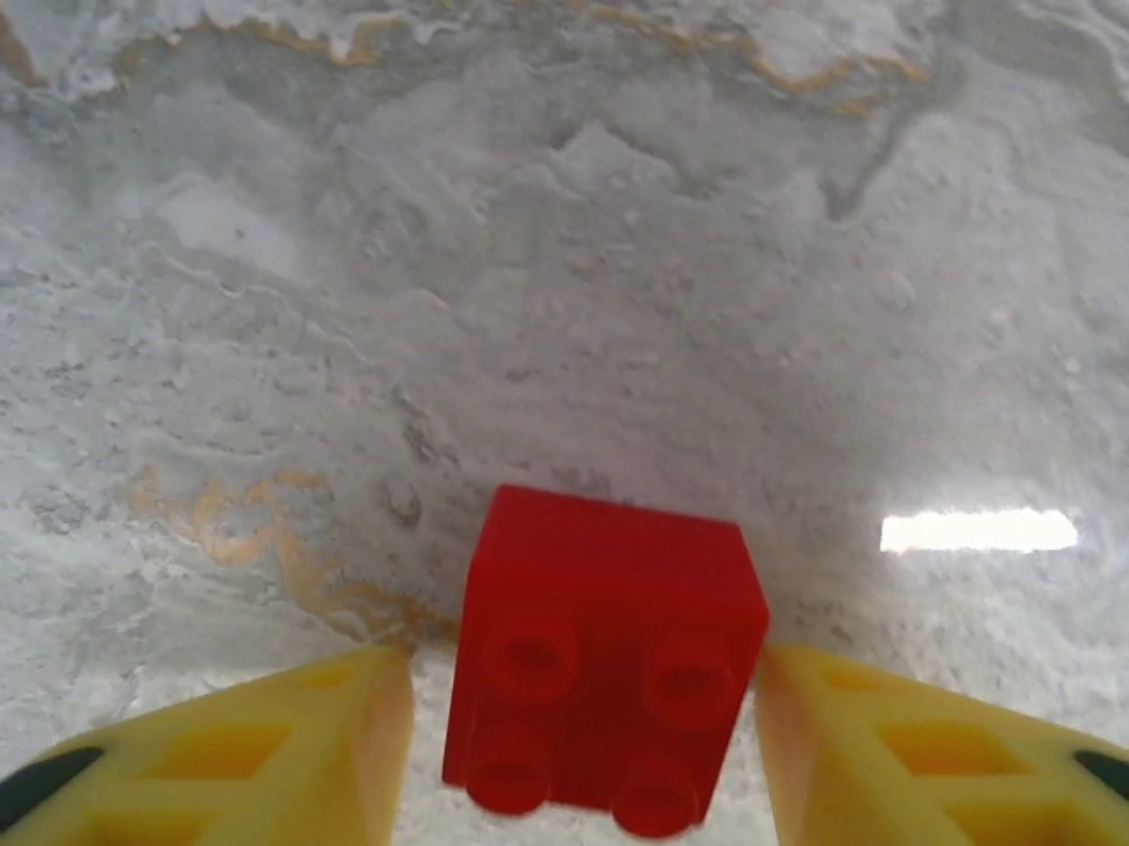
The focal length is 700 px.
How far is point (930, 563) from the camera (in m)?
0.089
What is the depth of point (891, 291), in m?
0.077
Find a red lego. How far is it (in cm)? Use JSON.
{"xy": [618, 617], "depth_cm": 7.1}
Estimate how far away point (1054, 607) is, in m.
0.090
